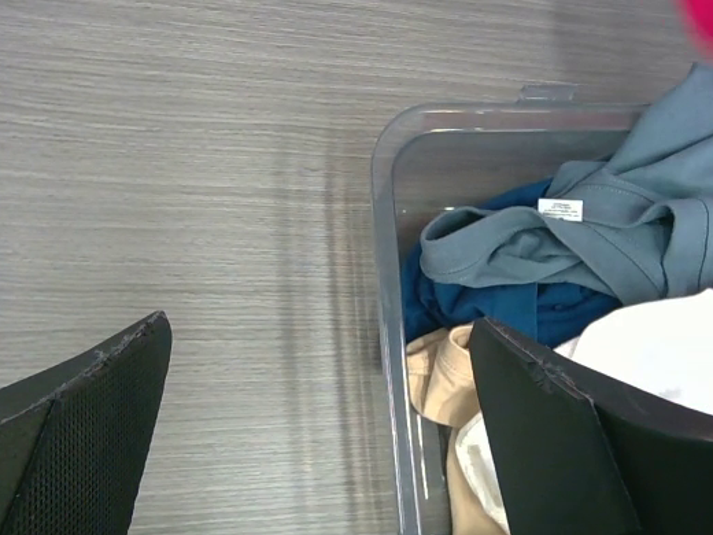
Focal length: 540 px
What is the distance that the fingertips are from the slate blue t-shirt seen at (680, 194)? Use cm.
Approximately 27.0cm.
